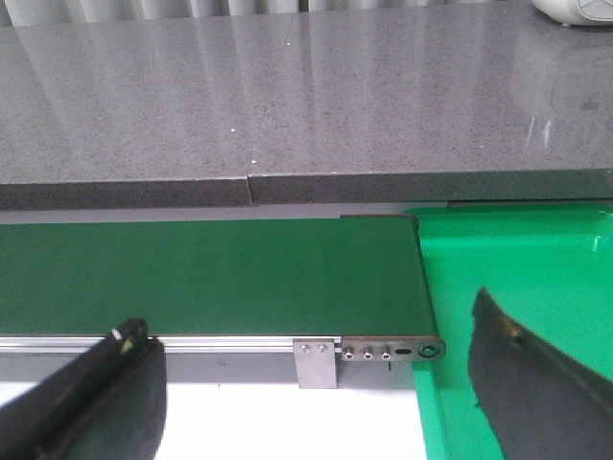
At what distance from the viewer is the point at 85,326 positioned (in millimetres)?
402

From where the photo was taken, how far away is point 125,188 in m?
0.535

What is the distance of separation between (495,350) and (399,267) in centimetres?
33.4

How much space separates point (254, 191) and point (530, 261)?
12.34 inches

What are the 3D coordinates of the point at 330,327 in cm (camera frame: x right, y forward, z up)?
(2.2, 38.4, -8.8)

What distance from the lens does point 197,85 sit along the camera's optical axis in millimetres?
733

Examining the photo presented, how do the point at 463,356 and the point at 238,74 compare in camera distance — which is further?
the point at 238,74

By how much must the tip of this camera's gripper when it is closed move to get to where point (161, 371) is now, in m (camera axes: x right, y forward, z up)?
(-0.038, 0.000, -0.006)

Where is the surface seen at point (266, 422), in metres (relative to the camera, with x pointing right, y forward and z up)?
(-0.031, 0.401, -0.171)

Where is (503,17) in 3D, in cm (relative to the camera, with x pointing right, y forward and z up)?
(37.4, 89.0, 37.6)

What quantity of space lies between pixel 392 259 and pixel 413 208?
12.8 cm

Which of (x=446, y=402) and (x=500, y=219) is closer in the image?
(x=446, y=402)

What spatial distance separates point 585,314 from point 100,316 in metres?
0.451

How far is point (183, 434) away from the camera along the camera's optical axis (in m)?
0.399

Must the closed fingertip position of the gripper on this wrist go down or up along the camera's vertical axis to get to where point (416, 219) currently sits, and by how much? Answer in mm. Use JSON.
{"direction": "up", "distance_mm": 31}

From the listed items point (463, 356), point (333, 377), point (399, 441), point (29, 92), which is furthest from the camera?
point (29, 92)

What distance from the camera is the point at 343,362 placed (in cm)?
43.7

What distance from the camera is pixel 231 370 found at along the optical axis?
1.440 feet

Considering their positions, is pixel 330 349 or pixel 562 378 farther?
pixel 330 349

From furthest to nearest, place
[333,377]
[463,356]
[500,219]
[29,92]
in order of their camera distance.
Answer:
[29,92] → [500,219] → [463,356] → [333,377]

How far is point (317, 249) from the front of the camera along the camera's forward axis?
1.494ft

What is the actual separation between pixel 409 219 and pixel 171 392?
279 millimetres

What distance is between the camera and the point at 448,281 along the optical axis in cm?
50.6

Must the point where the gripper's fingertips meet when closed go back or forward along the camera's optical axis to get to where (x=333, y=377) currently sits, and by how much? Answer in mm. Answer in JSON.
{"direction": "forward", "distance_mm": 289}

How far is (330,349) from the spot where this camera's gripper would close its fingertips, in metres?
0.275

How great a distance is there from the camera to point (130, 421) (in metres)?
0.098

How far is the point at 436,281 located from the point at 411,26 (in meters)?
0.573
